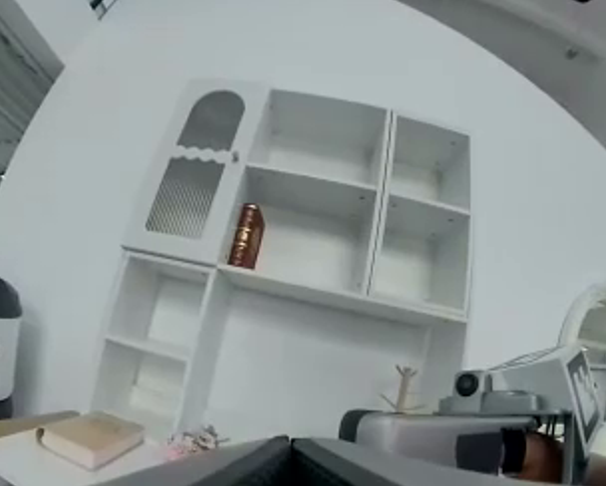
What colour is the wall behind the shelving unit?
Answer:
The wall is white.
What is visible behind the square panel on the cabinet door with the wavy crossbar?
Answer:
The upper panel of that cabinet door is arched at the top rather than square, and its glass shows only an indistinct grey interior.
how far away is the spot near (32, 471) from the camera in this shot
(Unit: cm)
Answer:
31.6
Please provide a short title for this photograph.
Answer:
Tilted View of a Shelving Unit
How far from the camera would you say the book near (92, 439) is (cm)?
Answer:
45.9
